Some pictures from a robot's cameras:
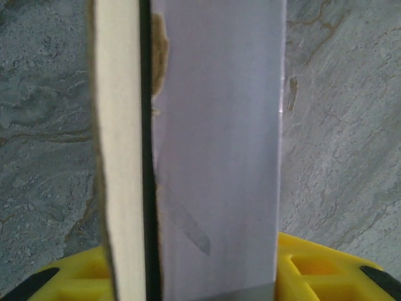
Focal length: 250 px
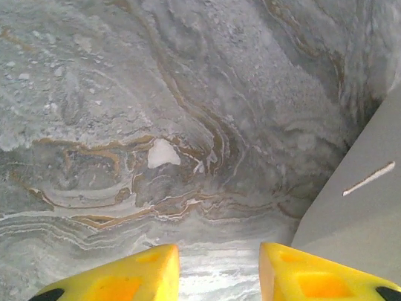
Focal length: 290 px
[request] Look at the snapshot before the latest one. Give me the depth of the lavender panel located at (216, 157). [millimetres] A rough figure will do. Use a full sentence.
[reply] Seen from the camera, the lavender panel located at (216, 157) lies at a depth of 57 mm.
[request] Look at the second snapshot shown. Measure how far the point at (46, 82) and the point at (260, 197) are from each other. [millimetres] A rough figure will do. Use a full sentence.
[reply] The distance of the point at (46, 82) from the point at (260, 197) is about 159 mm.
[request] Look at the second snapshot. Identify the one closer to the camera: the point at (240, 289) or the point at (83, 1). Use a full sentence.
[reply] For the point at (240, 289) versus the point at (83, 1), closer to the camera is the point at (83, 1).
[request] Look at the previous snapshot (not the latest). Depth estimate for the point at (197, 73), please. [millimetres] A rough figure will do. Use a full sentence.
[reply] Along the camera's viewing axis, the point at (197, 73) is 55 mm out.
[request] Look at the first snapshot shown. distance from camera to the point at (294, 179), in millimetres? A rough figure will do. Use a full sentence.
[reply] The point at (294, 179) appears at a camera distance of 186 mm.
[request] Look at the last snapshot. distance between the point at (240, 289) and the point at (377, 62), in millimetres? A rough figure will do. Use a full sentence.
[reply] A straight line from the point at (240, 289) to the point at (377, 62) would be 278 mm long.
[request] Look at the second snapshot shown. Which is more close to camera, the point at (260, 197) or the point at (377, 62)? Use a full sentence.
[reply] In the comparison between the point at (260, 197) and the point at (377, 62), the closer to the camera is the point at (260, 197).
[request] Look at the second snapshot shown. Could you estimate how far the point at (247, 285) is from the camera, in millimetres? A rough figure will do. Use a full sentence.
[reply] From where the picture was taken, the point at (247, 285) is about 212 mm away.
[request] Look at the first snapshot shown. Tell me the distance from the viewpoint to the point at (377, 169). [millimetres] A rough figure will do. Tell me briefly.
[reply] The depth at the point at (377, 169) is 184 mm.
